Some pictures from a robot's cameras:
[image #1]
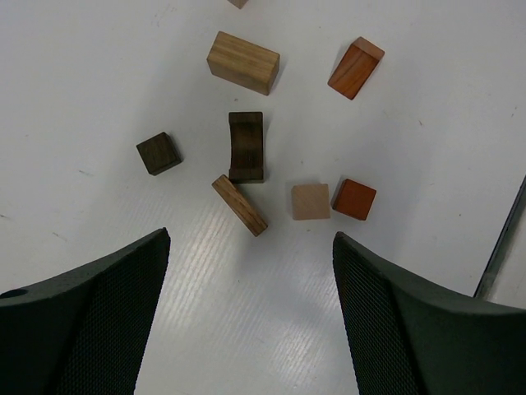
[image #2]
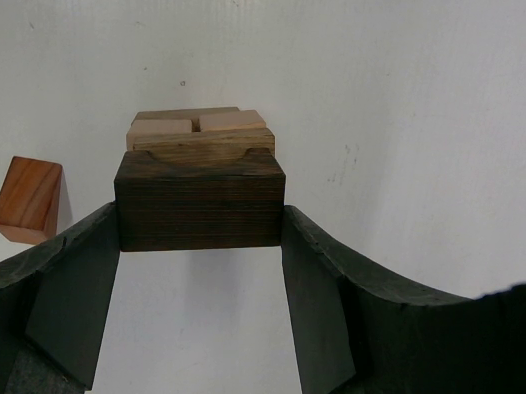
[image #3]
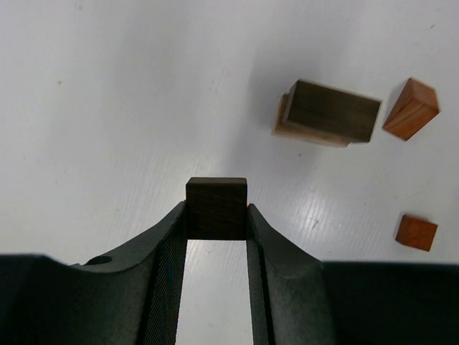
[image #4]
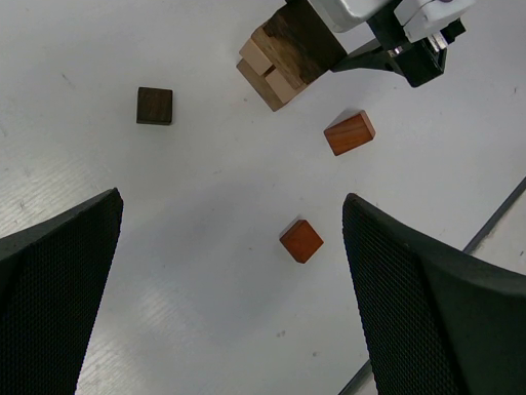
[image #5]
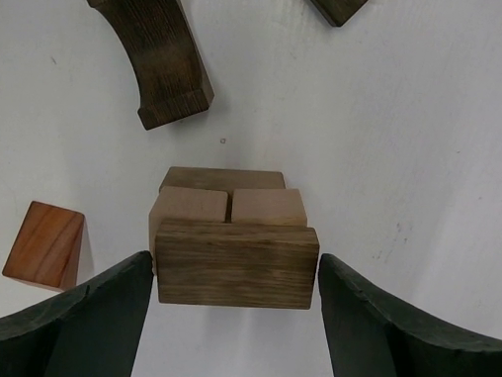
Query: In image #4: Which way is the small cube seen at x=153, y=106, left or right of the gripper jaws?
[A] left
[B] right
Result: [A]
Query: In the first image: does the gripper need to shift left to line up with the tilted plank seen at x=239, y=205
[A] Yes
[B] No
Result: [A]
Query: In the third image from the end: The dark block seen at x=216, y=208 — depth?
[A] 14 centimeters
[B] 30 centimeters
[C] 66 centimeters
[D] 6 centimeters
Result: [A]
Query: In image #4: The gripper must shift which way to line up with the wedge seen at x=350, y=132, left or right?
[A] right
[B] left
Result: [A]
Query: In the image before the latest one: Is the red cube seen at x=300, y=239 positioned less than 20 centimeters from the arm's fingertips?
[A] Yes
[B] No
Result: [B]
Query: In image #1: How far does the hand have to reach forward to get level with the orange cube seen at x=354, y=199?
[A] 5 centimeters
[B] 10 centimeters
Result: [B]
